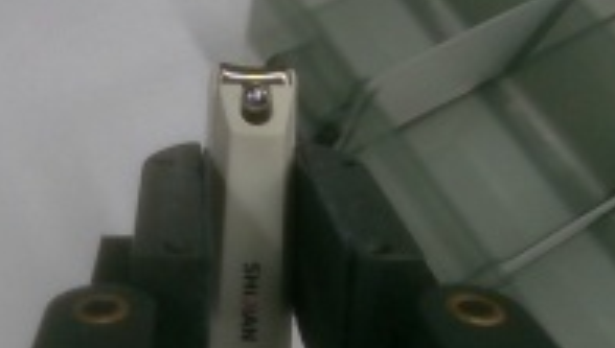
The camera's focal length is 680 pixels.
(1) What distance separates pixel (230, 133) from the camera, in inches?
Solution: approximately 3.2in
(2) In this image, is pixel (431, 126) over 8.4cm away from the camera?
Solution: yep
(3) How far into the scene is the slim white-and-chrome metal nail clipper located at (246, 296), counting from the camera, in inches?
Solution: approximately 3.5in
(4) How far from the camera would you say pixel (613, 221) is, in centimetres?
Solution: approximately 20.4cm
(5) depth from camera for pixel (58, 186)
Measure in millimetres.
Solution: approximately 177mm
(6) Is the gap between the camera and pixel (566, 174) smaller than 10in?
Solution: yep
